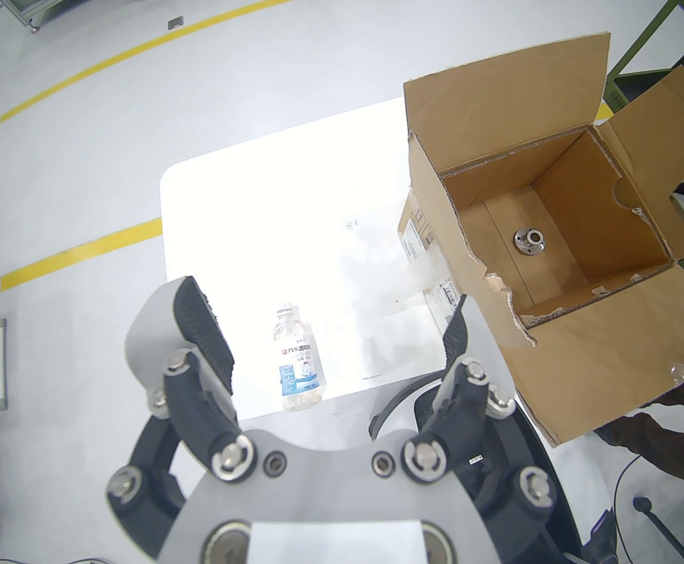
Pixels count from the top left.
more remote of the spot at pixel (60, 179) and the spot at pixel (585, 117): spot at pixel (60, 179)
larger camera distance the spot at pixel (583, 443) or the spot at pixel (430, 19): spot at pixel (430, 19)
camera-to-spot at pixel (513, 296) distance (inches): 18
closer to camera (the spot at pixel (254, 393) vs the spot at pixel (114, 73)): spot at pixel (254, 393)
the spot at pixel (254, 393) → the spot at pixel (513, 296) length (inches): 19
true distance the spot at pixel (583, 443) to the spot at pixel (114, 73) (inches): 60
